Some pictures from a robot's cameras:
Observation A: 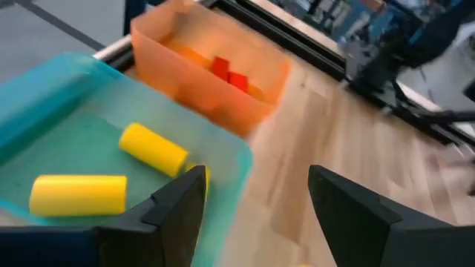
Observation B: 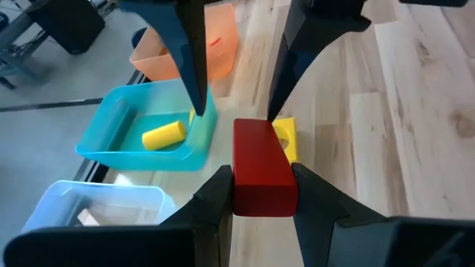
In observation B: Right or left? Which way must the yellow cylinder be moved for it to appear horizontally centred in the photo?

right

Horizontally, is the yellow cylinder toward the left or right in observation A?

left

